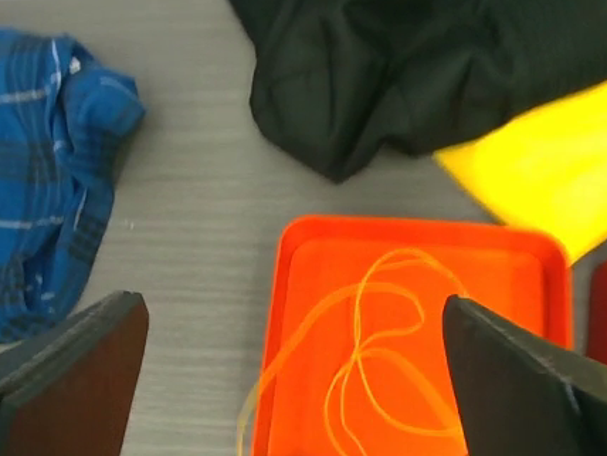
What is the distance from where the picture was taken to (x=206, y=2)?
1.632ft

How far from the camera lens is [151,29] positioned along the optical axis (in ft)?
1.63

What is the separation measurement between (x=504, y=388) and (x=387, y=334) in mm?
288

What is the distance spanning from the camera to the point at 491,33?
353mm

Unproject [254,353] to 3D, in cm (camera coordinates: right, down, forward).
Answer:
(-3.5, 9.0, 40.2)

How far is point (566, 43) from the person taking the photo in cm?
33.6

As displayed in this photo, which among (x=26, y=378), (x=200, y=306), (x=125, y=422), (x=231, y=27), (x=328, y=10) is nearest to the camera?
(x=26, y=378)

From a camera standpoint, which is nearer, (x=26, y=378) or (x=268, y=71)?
(x=26, y=378)

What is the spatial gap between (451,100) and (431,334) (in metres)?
0.16

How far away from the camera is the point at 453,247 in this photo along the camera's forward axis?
1.304 feet

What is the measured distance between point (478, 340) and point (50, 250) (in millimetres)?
388

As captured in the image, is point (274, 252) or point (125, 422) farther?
point (274, 252)

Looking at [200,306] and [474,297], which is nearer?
[474,297]

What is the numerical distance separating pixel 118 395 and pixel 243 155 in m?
0.34

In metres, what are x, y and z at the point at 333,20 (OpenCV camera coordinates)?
(0.019, -0.131, 0.355)

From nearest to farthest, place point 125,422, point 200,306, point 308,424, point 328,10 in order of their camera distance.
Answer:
1. point 125,422
2. point 328,10
3. point 308,424
4. point 200,306

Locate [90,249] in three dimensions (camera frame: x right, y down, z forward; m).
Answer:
(-0.168, 0.017, 0.439)

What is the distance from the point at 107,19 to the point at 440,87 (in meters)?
0.32

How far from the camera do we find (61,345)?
10.2 centimetres

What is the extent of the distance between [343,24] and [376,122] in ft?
0.21

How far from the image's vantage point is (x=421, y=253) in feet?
1.31

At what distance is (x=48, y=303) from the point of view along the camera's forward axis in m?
0.42

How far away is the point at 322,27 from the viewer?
36.0cm
